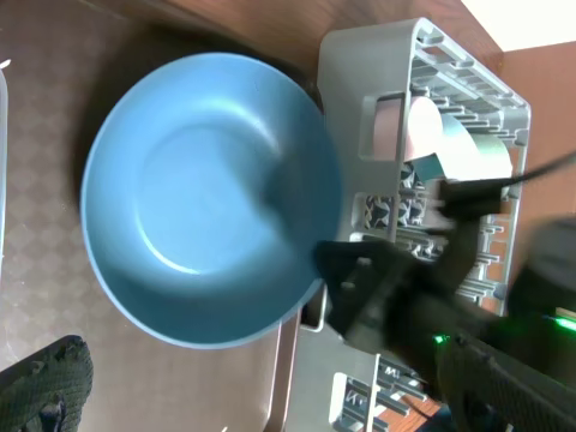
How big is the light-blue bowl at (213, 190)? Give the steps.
Real size: about 21.4 cm
Edge pixels: (163, 340), (257, 60)
Size in the image = sqrt((257 - 163)^2 + (340 - 60)^2) = 295 px
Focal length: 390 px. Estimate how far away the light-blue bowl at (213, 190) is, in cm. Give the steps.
Depth = focal length * real size / size in the image = 390 * 21.4 / 295 = 28.3 cm
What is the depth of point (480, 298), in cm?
67.9
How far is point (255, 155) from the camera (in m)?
0.332
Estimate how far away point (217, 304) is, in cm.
30.2
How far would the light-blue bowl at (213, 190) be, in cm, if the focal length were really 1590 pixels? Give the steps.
Depth = focal length * real size / size in the image = 1590 * 21.4 / 295 = 115.3 cm
